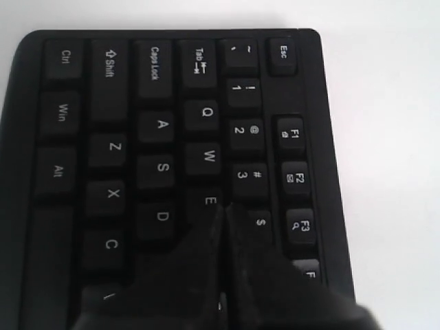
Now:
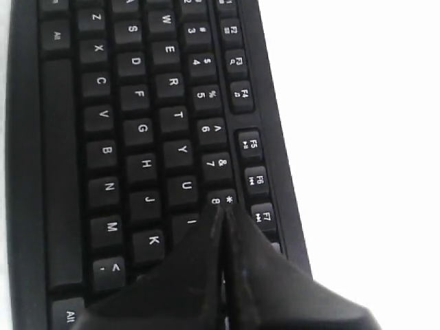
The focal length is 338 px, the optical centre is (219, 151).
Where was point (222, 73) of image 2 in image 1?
[279, 239]
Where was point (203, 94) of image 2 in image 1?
hidden
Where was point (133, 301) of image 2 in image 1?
on the gripper
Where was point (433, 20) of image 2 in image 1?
out of view
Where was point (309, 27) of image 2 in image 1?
[390, 158]
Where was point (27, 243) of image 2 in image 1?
out of view
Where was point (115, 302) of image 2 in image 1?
on the gripper
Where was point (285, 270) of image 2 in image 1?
on the gripper
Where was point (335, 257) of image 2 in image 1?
out of view
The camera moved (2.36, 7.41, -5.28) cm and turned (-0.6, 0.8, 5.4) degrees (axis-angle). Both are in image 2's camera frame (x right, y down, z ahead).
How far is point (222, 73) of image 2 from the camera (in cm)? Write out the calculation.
Match in image 1: (279, 239)
Lens distortion: small
Without the rotation = (279, 239) rotated by (0.6, -0.8, -5.4) degrees = (282, 229)
Parallax in y = 229 - 73 = 156 px
Pixels from centre = 229 - 151 = 78 px
Depth = (focal length * move down - pixels from centre * move ahead) / parallax = (338 * 7.41 - 78 * (-5.28)) / 156 = (2504.58 - (-411.84)) / 156 = 2916.42 / 156 = 18.7 cm
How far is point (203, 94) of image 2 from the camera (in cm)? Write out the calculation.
Match in image 1: hidden, so can't triangulate
Estimated depth ≈ 18.2 cm
